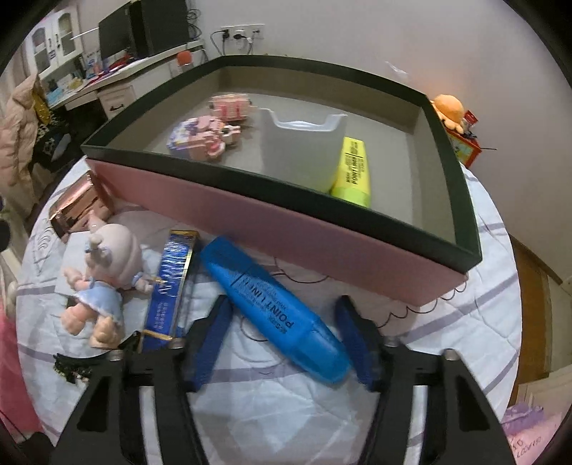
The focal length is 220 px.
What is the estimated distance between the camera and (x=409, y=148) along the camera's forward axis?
0.651ft

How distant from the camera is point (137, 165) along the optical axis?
0.107 m

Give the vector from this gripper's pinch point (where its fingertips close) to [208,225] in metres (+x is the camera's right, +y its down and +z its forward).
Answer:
(-0.047, -0.049, 0.003)

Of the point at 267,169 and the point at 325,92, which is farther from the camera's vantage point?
the point at 325,92

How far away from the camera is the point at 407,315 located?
115 millimetres

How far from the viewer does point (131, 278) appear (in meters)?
0.110

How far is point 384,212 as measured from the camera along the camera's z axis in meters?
0.150

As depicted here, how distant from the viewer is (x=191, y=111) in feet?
0.736

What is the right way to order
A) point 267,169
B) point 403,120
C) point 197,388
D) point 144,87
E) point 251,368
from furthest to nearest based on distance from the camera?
point 144,87, point 403,120, point 267,169, point 251,368, point 197,388

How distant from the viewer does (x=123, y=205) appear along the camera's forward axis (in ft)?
0.501

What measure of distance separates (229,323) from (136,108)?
21.7 centimetres

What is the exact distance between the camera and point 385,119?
0.733 ft

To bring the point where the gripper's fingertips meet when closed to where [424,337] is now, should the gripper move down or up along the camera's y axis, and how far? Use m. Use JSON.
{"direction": "down", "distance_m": 0.020}

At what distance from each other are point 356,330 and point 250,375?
0.058 meters

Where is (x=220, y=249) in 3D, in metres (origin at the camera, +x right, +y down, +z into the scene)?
(-0.035, 0.002, 0.124)

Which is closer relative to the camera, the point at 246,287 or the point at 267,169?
the point at 246,287

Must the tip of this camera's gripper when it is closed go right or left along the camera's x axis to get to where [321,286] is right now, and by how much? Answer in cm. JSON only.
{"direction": "right", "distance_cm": 2.2}

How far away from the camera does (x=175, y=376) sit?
0.189 feet

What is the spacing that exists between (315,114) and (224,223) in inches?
7.22

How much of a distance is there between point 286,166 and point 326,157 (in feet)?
0.083

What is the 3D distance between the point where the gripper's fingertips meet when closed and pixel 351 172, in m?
0.102

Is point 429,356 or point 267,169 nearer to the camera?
point 429,356

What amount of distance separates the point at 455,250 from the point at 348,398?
0.293 feet

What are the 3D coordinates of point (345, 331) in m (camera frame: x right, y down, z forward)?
(0.032, 0.043, 0.101)

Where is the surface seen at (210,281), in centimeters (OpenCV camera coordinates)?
(-4.3, 2.1, 12.5)

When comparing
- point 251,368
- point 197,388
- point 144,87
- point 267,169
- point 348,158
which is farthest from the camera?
point 144,87
